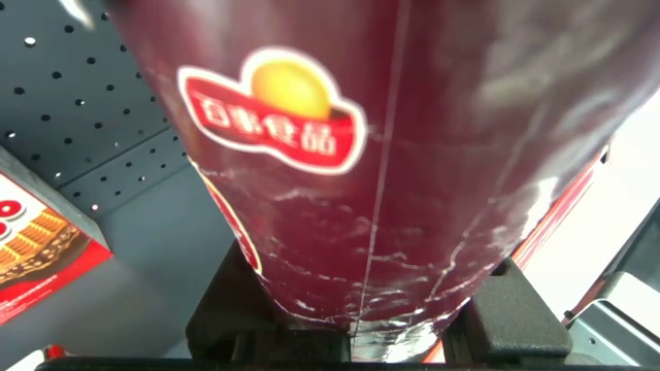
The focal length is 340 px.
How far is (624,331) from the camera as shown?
360 millimetres

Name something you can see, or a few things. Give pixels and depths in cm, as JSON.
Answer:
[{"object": "red snack box", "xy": [41, 242], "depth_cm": 24.3}]

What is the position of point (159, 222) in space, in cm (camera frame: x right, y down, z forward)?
(-16.4, 3.3, 32.2)

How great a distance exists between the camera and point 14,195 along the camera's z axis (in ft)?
0.696

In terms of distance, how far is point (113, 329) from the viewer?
26.5 centimetres

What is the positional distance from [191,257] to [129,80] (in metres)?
0.156

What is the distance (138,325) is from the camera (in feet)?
0.878

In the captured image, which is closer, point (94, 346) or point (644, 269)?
point (94, 346)

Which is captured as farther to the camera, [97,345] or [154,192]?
[154,192]

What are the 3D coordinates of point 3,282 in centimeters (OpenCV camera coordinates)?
(-23.6, 6.9, 24.1)

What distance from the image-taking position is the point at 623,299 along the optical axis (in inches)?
14.47

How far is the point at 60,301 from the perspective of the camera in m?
0.277

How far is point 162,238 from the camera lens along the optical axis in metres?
0.313

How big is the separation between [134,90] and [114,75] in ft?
0.061

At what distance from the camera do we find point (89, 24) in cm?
23.1

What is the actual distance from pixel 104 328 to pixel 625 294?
0.516 m

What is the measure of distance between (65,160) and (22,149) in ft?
0.092

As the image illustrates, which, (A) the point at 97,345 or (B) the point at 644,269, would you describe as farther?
(B) the point at 644,269
